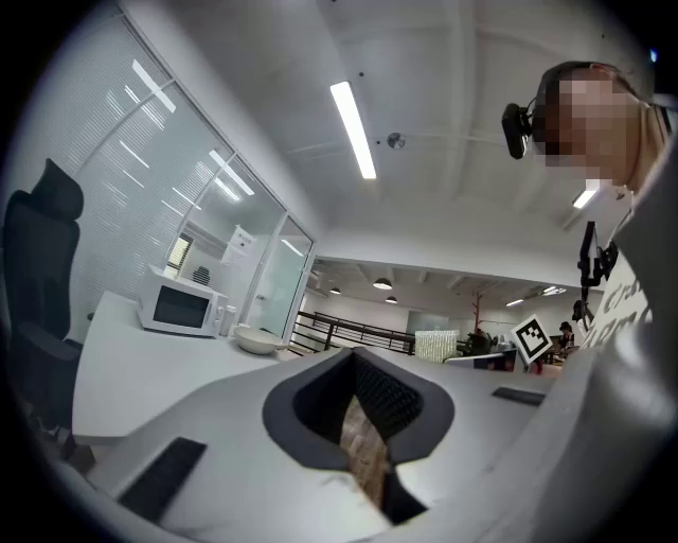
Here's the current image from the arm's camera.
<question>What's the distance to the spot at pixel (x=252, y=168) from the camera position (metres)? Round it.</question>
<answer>I'd estimate 1.6 m.</answer>
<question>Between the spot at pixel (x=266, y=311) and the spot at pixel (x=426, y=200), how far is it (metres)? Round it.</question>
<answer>Estimated: 3.6 m.</answer>
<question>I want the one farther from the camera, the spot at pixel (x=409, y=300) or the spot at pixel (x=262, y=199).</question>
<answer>The spot at pixel (x=409, y=300).</answer>
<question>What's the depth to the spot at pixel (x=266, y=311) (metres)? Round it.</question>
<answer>Around 2.4 m.</answer>
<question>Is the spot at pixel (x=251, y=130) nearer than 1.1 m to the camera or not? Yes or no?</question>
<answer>no</answer>
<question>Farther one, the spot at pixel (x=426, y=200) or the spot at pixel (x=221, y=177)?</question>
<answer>The spot at pixel (x=426, y=200), it's more distant.</answer>
